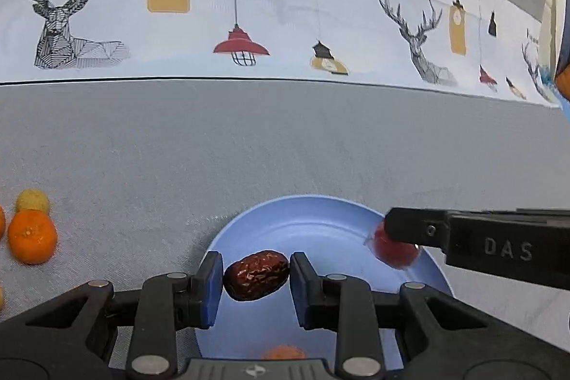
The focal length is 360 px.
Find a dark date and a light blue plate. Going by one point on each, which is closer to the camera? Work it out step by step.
Dark date: at (259, 274), depth ≈ 14.8 cm
Light blue plate: at (331, 229), depth ≈ 28.6 cm
Comparison: 14.8 < 28.6
Closer to the camera: dark date
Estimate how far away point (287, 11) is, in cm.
50.7
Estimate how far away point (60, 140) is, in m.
0.30
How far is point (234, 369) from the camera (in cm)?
6.0
